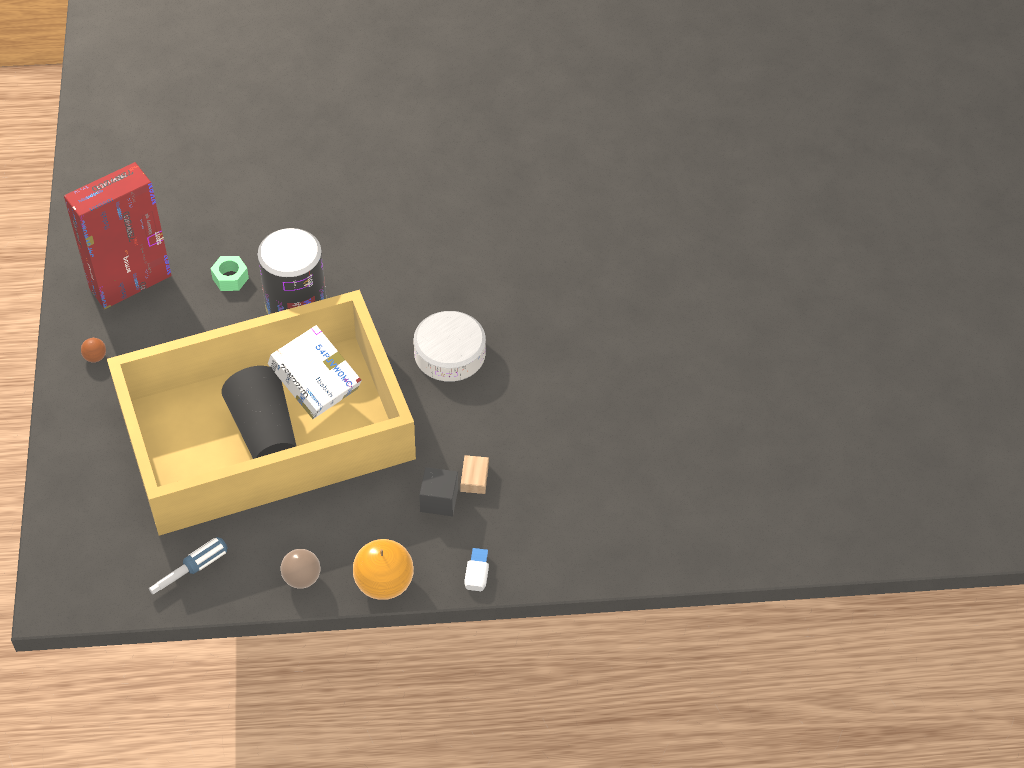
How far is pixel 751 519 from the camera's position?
1992 mm

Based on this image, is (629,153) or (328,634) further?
(328,634)

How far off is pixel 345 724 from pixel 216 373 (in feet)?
2.404

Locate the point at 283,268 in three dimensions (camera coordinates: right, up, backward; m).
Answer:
(-0.264, 0.133, -2.051)

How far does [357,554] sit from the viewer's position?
1905 mm

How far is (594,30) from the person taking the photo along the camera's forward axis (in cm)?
245.3

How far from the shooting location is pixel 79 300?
2158 mm

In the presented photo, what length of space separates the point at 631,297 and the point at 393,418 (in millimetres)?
374

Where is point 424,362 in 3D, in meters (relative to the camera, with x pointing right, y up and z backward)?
(-0.103, 0.025, -2.080)

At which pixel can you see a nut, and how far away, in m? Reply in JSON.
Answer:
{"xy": [228, 266], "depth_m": 2.182}

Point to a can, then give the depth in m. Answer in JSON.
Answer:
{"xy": [291, 269], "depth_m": 2.051}

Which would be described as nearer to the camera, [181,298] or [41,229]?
[181,298]

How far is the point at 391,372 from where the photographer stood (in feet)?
6.595

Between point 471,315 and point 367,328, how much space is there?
16.1cm

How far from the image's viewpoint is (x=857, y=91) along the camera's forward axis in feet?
7.849

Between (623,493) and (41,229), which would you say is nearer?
(623,493)

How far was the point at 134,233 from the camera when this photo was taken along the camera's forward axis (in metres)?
2.088

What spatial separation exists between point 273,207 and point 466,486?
0.494 m

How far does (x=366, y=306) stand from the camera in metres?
2.161
